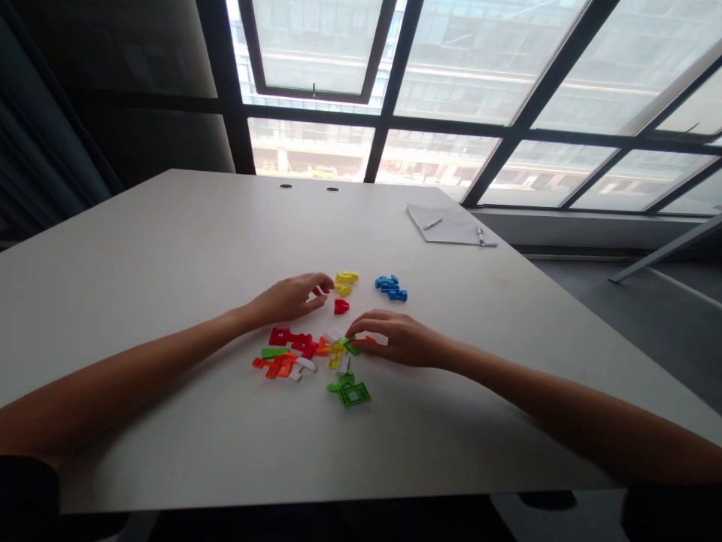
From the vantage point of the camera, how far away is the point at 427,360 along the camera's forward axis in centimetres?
29.9

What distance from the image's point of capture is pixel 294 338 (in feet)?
1.16

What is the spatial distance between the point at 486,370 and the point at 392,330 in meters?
0.11

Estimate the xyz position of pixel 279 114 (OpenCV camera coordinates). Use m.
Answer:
(-0.424, -1.065, 1.159)

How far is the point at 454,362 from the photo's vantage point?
29.2cm

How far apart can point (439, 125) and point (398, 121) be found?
0.860 ft

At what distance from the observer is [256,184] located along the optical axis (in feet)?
2.99

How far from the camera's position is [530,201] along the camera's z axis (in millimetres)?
2044

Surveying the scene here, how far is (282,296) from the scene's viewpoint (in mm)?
332

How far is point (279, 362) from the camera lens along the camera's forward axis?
0.32 m

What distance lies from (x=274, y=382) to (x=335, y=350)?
0.324ft

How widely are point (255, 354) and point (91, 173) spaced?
184.1cm

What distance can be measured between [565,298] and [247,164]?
1.72 metres

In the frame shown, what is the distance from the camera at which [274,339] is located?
354mm

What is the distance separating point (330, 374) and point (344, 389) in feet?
0.12

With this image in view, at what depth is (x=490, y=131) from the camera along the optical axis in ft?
5.13

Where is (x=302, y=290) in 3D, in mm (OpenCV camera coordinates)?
(-91, 40, 353)

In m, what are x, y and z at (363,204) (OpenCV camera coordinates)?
(0.005, -0.329, 0.886)
